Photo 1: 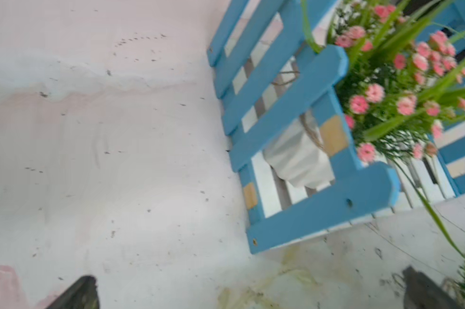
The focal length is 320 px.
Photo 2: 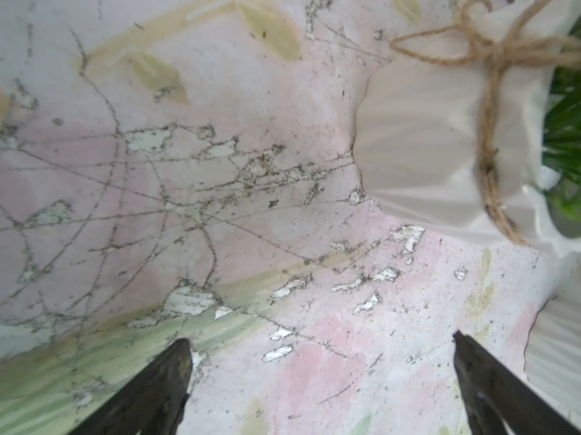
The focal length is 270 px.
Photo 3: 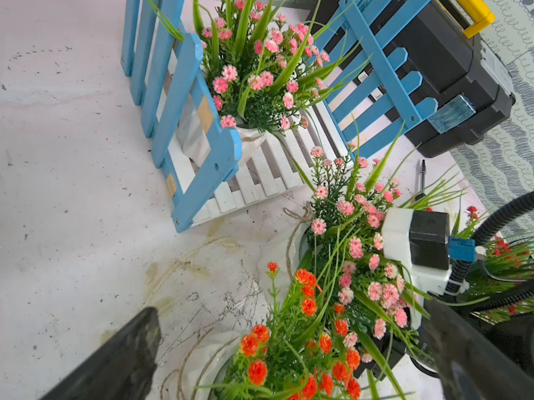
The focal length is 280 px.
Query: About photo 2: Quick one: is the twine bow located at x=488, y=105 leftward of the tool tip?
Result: No
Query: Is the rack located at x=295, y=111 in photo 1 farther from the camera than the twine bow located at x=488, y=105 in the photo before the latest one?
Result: Yes
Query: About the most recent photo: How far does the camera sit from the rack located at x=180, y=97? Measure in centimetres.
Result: 22.0 centimeters
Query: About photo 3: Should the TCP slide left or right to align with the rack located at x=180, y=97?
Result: Left
